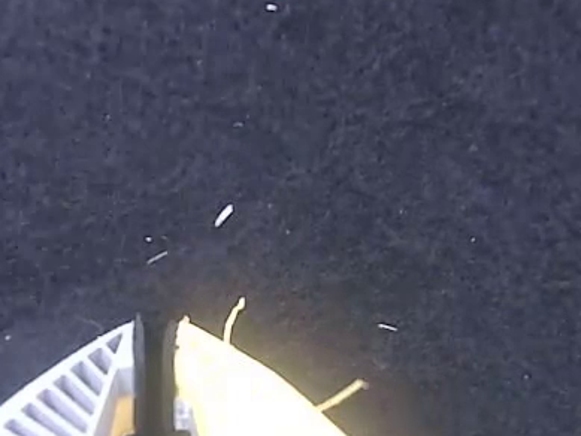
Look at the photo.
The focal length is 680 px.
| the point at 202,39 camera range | 13.7 centimeters |
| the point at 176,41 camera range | 13.6 centimeters |
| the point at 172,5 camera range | 13.2 centimeters |
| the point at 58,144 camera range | 12.9 centimeters |
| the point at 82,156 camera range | 13.0 centimeters |
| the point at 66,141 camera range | 13.0 centimeters |
